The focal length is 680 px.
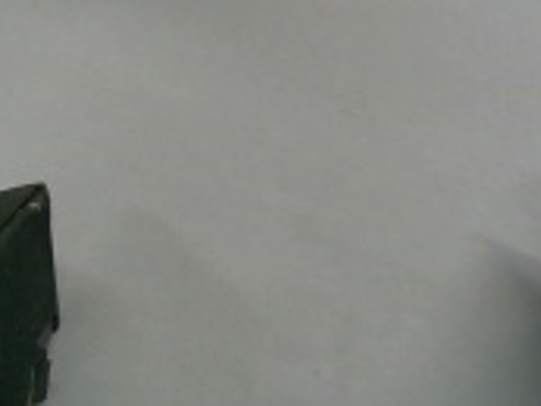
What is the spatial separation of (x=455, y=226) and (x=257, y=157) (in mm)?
39

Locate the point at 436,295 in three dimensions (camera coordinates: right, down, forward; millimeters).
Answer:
(29, 16, 120)

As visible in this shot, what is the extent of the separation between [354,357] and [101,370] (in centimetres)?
4.1

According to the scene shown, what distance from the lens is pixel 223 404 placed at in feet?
0.359

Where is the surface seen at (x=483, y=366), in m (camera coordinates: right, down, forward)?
(0.035, 0.027, 0.116)

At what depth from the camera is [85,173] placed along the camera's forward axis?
0.125 metres

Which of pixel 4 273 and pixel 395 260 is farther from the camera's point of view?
pixel 395 260

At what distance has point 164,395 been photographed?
109 millimetres

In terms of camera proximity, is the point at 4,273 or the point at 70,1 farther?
the point at 70,1

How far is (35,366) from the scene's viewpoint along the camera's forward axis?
3.57 inches

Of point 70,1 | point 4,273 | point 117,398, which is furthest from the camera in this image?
point 70,1

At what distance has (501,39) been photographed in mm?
144

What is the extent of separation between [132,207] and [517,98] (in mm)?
80

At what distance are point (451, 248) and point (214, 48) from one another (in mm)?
62

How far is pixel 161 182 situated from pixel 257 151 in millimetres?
19

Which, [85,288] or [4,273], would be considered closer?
[4,273]

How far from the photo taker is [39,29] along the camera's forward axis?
0.139 metres

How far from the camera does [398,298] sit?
11.9 cm

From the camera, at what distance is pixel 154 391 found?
109mm

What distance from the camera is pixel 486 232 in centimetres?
12.6

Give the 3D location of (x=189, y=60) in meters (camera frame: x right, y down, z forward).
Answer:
(-0.017, -0.029, 0.137)

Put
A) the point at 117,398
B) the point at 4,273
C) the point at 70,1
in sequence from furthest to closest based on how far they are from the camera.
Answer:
the point at 70,1
the point at 117,398
the point at 4,273

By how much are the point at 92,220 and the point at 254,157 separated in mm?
32
